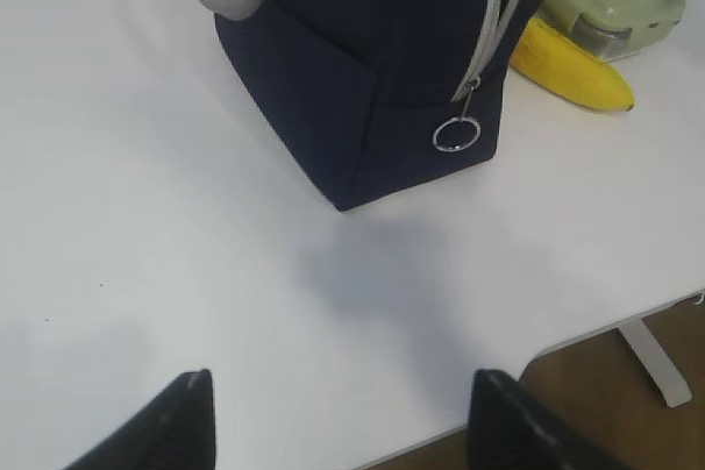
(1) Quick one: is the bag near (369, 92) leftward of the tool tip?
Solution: no
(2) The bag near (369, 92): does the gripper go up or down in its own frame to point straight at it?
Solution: Move the gripper up.
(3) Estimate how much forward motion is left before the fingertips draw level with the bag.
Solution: Close to 237 mm.
